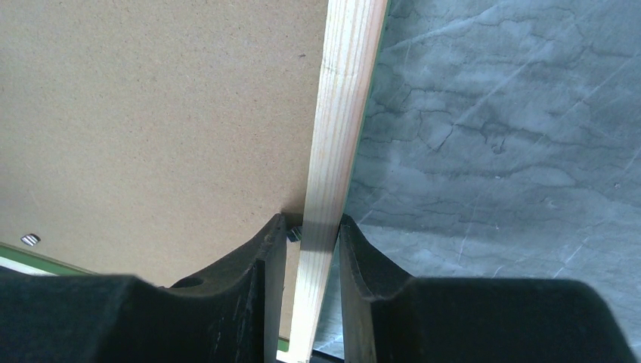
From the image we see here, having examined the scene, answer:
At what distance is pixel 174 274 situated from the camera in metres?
0.21

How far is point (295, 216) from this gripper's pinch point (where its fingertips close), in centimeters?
0.9

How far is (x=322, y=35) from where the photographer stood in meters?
0.10

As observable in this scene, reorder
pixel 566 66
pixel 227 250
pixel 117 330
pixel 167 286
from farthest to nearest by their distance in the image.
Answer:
1. pixel 167 286
2. pixel 227 250
3. pixel 566 66
4. pixel 117 330

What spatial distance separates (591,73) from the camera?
97 mm

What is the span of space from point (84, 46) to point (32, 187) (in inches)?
4.60

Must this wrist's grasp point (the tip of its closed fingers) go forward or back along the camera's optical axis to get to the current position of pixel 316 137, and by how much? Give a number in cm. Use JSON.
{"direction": "back", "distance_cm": 4.0}

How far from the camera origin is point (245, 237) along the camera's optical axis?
0.17m

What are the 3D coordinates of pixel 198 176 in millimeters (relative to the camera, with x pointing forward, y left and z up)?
(150, 59, 2)

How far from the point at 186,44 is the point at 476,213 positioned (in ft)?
0.42

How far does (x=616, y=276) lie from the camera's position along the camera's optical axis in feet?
0.45

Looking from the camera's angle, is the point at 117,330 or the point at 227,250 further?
the point at 227,250

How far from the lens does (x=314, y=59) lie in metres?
0.11

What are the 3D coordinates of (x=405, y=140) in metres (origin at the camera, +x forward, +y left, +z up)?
(0.125, -0.030, 0.015)

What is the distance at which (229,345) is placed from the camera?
0.196ft

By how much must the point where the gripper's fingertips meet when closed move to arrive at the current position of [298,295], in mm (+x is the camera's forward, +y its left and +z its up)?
(22, 9, -41)

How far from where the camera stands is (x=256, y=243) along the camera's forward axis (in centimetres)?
10.5

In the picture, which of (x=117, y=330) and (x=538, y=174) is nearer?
(x=117, y=330)

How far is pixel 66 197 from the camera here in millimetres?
187

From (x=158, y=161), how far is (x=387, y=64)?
0.11 m

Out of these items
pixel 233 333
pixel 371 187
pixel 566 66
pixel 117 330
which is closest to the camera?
pixel 117 330

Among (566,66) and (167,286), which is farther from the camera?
(167,286)

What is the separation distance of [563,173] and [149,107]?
0.16 meters

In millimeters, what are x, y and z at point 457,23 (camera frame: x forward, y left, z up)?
(98, -40, 47)

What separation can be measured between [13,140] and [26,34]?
0.229 feet

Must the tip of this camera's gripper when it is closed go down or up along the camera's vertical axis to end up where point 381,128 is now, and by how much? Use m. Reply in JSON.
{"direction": "up", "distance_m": 0.038}

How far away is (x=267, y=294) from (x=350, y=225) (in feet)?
0.15
